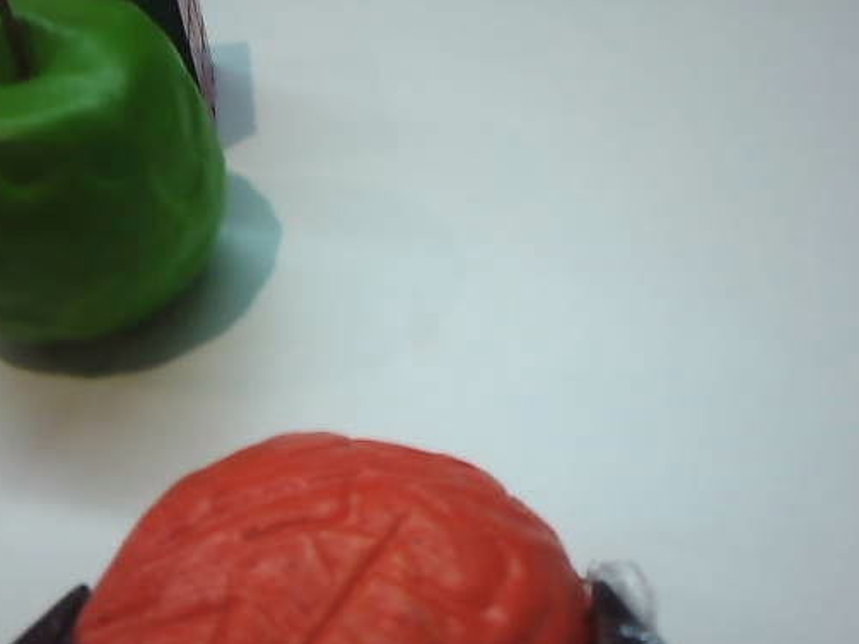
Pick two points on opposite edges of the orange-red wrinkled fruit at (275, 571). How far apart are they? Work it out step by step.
Real size ≈ 5.3 cm
Endpoints: (108, 571), (572, 571)
Size in the image = 572 - 108 = 464 px
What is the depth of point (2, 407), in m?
0.188
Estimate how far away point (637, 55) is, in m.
0.287
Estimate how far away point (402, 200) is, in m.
0.236
